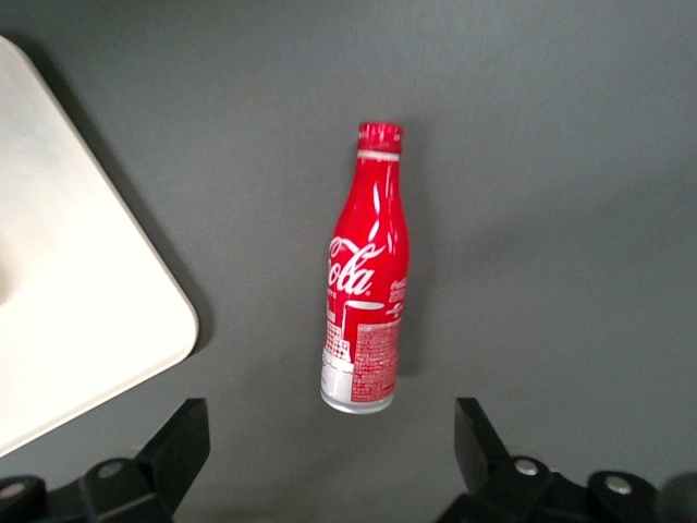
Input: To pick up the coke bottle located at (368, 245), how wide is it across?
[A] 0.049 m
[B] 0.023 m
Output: [A] 0.049 m
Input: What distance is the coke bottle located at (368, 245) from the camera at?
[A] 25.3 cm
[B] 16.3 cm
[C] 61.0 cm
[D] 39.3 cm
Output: [A] 25.3 cm
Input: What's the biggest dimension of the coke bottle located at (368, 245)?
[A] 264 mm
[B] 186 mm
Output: [B] 186 mm
